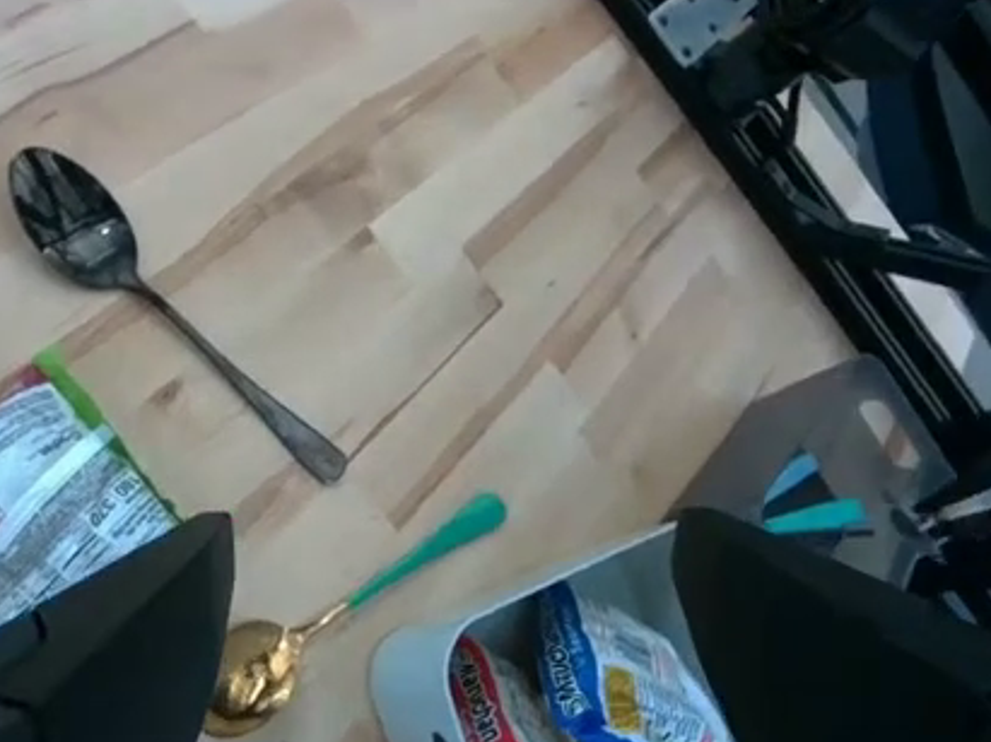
From the viewpoint of someone standing in front of the camera but facing away from the lens, on which side, left or right, does the green-edged food packet at pixel (32,504) sit relative to the snack packet at pixel (632,709)? -> left
Reading the picture like a line of English text, which of the snack packet at pixel (632,709) or the green-edged food packet at pixel (32,504) would you reach first? -> the green-edged food packet
